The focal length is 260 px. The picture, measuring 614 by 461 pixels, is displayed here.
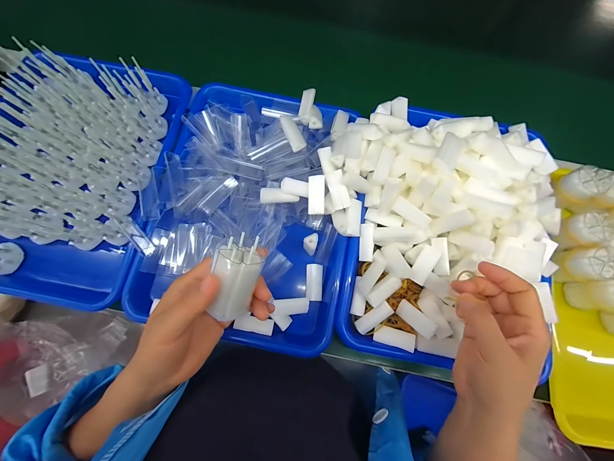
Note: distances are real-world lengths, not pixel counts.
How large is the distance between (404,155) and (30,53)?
51.3 cm

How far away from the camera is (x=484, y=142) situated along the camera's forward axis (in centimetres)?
30.1

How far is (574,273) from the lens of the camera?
30.6 cm

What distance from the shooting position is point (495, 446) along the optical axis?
8.36 inches

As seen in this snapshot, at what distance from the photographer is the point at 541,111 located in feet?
3.583

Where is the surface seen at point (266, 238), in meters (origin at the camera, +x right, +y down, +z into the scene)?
(-0.052, 0.010, 0.330)

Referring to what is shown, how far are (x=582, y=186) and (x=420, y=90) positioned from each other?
1.302m

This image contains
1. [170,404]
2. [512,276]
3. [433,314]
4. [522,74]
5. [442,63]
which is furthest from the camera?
[442,63]

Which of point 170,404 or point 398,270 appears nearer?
point 170,404

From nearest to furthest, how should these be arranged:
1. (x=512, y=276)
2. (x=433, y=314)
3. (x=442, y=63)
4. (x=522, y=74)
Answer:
(x=512, y=276) → (x=433, y=314) → (x=522, y=74) → (x=442, y=63)

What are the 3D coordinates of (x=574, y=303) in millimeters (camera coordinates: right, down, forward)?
(346, 94, 335)

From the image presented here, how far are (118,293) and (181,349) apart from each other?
14.8 centimetres

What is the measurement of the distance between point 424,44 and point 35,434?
1.776 meters

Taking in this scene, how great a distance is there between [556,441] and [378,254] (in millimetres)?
1071

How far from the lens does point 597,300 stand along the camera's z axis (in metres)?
0.308

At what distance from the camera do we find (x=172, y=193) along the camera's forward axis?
0.325 m

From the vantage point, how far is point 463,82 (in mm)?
1314

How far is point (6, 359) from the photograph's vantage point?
1.928ft

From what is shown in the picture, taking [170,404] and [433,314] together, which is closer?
[170,404]

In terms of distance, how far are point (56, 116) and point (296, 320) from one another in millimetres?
396

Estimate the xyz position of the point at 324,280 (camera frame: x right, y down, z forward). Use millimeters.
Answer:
(22, 64, 333)

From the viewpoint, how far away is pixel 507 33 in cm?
118.8
